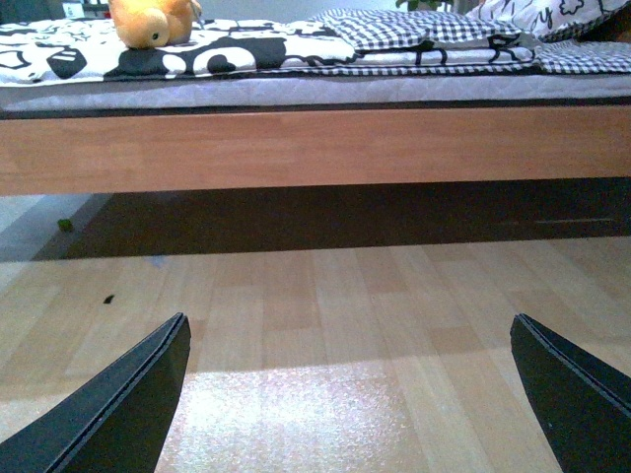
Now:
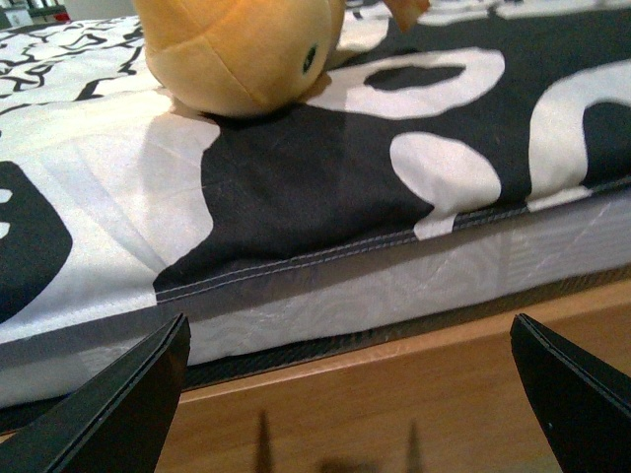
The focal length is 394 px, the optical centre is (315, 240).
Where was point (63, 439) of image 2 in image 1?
on the gripper
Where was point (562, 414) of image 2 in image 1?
on the gripper
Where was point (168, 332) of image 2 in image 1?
on the gripper
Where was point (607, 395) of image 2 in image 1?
on the gripper
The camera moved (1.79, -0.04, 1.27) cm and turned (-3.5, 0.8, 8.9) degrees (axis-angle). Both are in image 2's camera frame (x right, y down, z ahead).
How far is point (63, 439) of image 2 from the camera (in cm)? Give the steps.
Same point in image 1: it moves with the camera, so can't triangulate
Depth by eye ~ 6.1 cm
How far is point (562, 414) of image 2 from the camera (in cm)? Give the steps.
Same point in image 1: it moves with the camera, so can't triangulate
Depth by eye ~ 8.2 cm
